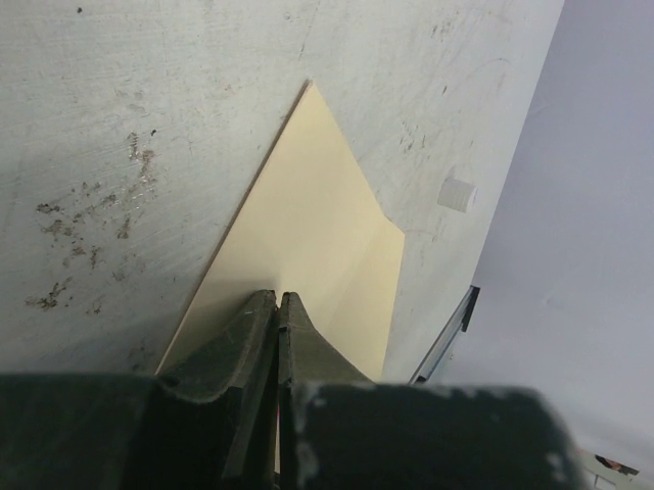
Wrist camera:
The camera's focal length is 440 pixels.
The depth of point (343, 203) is 178 mm.
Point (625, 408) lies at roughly 678 mm from the camera.
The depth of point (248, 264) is 136 mm.
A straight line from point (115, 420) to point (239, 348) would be 61 mm long.
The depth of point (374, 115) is 176 mm.
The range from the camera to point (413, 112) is 211 mm.
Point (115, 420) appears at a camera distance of 31 mm.
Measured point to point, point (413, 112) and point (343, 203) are 66 mm apart.
